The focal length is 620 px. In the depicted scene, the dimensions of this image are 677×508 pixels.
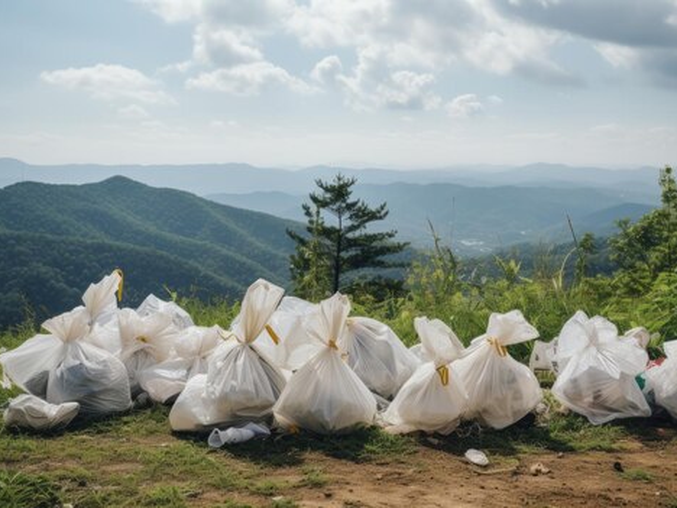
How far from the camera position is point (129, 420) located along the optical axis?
13.3ft

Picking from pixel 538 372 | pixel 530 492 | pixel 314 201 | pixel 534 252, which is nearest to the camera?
pixel 530 492

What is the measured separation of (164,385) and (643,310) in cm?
405

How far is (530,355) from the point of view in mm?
5093

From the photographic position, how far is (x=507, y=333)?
3837 mm

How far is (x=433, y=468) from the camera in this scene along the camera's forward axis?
3155mm

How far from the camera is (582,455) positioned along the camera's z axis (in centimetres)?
332

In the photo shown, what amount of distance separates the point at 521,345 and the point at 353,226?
109 feet

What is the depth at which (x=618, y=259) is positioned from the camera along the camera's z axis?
83.7 ft

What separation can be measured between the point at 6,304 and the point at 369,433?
73.6m

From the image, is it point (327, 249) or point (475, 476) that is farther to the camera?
point (327, 249)

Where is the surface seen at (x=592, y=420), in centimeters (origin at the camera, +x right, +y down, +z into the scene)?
(158, 103, 378)

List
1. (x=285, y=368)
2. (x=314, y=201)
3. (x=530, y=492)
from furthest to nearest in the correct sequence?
(x=314, y=201)
(x=285, y=368)
(x=530, y=492)

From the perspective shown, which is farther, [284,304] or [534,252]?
[534,252]

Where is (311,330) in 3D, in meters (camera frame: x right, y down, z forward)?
(-0.16, 0.46, 3.76)

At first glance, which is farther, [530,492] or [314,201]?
[314,201]

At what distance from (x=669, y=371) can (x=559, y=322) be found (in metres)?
1.57

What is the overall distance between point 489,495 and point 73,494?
184 cm

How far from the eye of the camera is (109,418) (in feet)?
13.4

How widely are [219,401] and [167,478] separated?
70cm

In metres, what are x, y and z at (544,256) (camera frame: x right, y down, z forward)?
(2.34, 0.03, 6.93)

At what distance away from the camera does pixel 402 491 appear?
283 cm

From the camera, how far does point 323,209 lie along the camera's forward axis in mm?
37663
